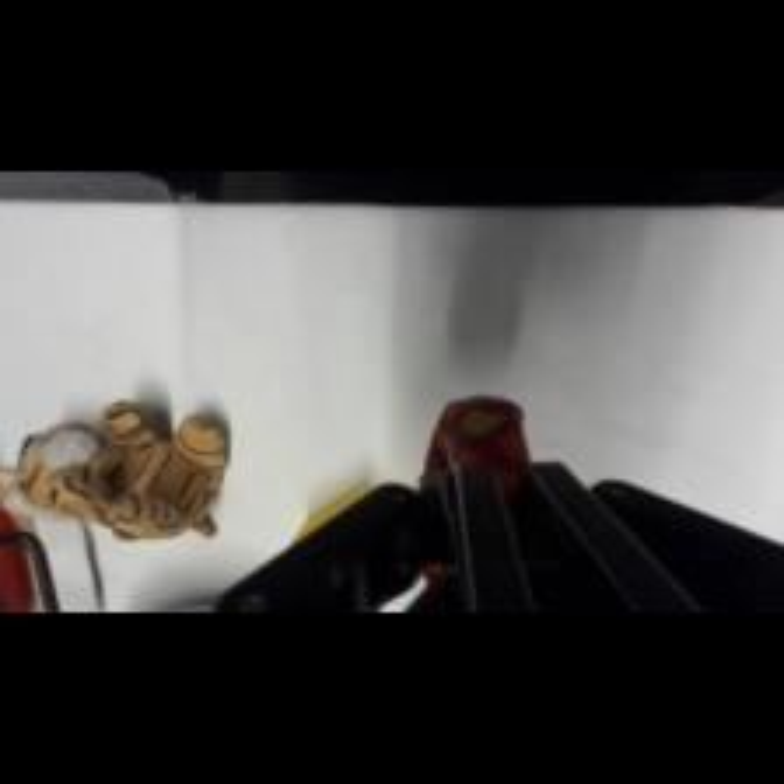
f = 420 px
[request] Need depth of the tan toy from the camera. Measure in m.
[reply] 0.277 m
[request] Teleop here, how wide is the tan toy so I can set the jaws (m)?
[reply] 0.082 m
